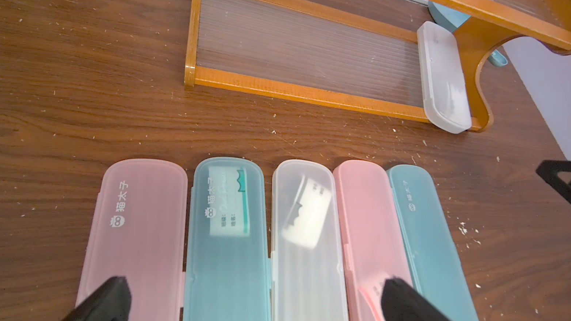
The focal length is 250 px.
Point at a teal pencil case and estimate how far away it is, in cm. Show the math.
Position in the image: (227, 274)
Edge pixels: (187, 250), (267, 250)
Size in the image = 267 - 187 = 80 px
True size: about 7.5 cm
Distance from the camera = focal length * true size / size in the image = 250 * 7.5 / 80 = 23.4 cm
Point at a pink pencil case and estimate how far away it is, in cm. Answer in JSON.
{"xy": [137, 233], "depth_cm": 21.3}
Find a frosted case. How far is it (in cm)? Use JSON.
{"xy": [310, 311], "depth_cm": 23.0}
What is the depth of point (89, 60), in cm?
28.2
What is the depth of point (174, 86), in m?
0.302
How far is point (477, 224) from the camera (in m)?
0.368
